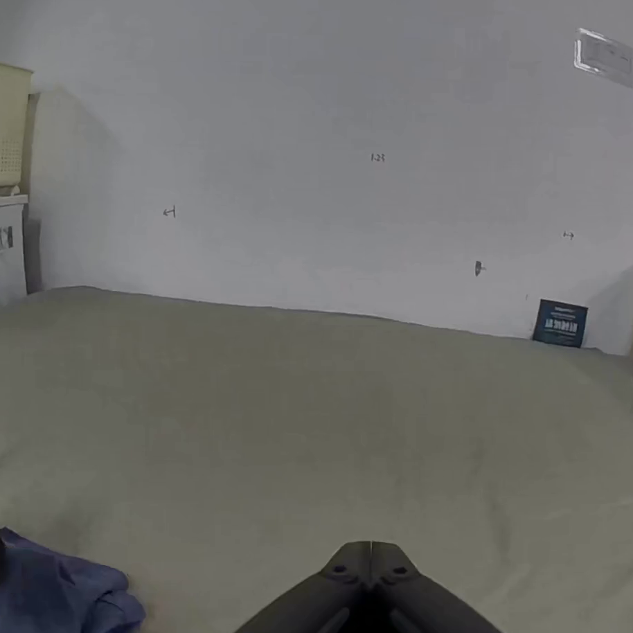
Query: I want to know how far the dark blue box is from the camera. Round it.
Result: Estimated at 117 centimetres.
